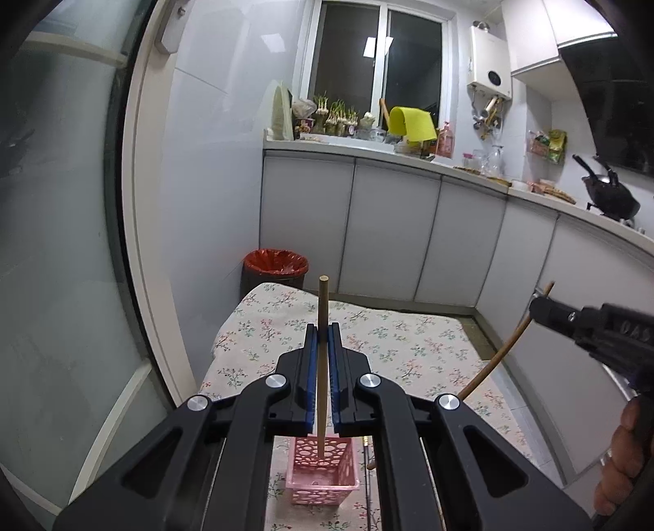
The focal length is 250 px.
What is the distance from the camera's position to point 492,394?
401 millimetres

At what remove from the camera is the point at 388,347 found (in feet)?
1.784

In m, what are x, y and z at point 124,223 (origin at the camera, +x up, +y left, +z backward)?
(0.046, 0.198, -0.191)

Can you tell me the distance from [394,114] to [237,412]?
1405mm

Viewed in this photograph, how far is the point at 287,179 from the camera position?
103.2cm

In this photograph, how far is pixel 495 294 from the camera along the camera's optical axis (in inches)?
41.41

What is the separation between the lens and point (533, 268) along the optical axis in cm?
78.0

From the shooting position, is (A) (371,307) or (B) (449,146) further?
(B) (449,146)

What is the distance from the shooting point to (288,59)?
1.050 m

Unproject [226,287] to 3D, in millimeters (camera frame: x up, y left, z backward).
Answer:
(-61, 331, -821)

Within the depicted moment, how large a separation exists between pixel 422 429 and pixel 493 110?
193.6 cm

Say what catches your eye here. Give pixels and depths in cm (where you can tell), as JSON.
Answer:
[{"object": "floral cloth", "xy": [388, 339], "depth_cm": 56.8}, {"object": "wooden chopstick", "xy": [322, 319]}, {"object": "red-lined bin", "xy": [276, 266]}, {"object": "pink perforated basket", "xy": [323, 470], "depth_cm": 27.2}]

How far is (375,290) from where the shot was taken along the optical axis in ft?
3.989

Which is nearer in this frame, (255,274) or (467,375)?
(467,375)

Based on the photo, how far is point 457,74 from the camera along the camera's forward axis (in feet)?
3.873

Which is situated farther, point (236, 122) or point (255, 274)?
point (255, 274)

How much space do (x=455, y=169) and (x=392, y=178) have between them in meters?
0.302

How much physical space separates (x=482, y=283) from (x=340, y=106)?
1.375 meters
